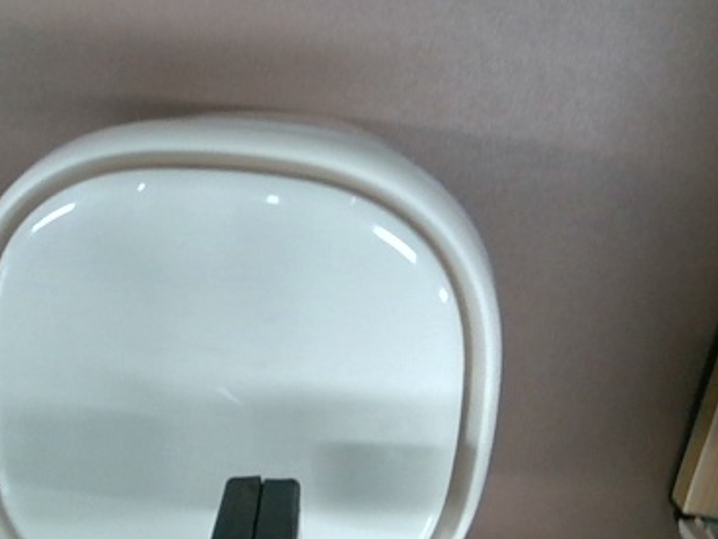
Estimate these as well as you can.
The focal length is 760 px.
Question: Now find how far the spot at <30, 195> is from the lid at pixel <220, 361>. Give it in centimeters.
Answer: 5.9 centimeters

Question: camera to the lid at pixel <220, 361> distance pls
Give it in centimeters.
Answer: 17.8 centimeters

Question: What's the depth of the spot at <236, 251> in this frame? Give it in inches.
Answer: 6.8 inches

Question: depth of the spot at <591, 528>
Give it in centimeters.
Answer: 34.6 centimeters

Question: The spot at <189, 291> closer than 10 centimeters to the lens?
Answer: Nope

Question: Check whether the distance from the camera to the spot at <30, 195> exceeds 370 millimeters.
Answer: Nope

